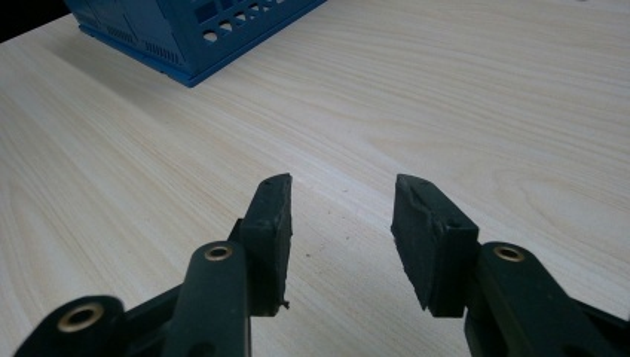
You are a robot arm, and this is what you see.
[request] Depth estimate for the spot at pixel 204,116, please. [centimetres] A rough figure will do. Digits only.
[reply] 25
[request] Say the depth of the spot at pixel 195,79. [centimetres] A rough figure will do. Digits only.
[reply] 28
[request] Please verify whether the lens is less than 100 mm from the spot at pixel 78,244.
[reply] no
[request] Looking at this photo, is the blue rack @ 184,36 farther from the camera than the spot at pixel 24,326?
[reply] yes
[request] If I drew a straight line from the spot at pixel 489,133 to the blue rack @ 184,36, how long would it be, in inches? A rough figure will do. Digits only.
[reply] 9
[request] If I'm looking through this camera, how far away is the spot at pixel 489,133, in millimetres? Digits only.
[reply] 202
